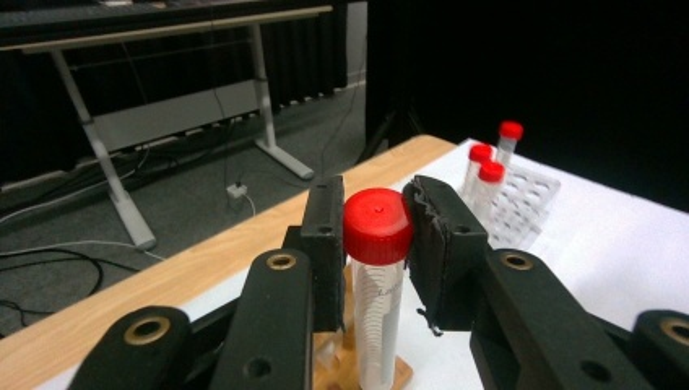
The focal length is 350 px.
Comparing how far the surface at (200, 280) and the tube at (376, 275) are from the camera, the farther is the surface at (200, 280).
The Euclidean distance from the tube at (376, 275) to the surface at (533, 236) measures 393 millimetres.
Comparing how far the surface at (450, 343) and the surface at (234, 33) are from the camera, the farther is the surface at (234, 33).
The camera depth at the surface at (397, 127) is 1599 millimetres.
The distance between the lens and the surface at (346, 212) is 91 millimetres.
The surface at (533, 236) lies at roughly 418 millimetres from the camera.
Measured in 3D, the distance from the surface at (143, 130) to the surface at (346, 212) is 1661 millimetres.
